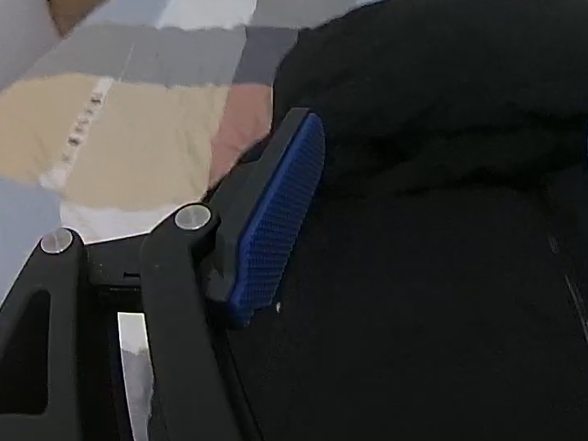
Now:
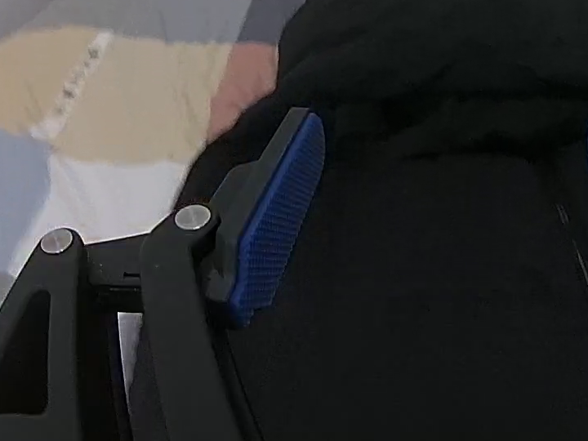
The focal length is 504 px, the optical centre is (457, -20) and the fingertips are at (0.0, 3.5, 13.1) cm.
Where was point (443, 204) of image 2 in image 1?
[437, 235]
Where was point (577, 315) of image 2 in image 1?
[572, 324]
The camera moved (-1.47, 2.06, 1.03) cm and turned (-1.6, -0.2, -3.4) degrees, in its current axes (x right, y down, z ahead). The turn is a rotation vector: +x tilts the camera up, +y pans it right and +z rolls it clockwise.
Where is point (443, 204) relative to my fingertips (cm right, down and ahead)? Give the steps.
Same point in image 1: (437, 235)
Lens distortion: too large to triangulate
Depth ≈ 34.6 cm
Right of the camera ≈ -1.0 cm
Down from the camera ≈ 16.6 cm
Offset = (right, down, depth) - fingertips = (-1.0, 16.6, 34.6) - (0.0, 3.5, 13.1) = (-1.0, 13.1, 21.5) cm
Between the fingers? no
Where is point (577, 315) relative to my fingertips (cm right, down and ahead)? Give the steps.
Same point in image 1: (572, 324)
Lens distortion: too large to triangulate
Depth ≈ 25.5 cm
Right of the camera ≈ 7.4 cm
Down from the camera ≈ 20.8 cm
Offset = (right, down, depth) - fingertips = (7.4, 20.8, 25.5) - (0.0, 3.5, 13.1) = (7.4, 17.3, 12.4) cm
Between the fingers? no
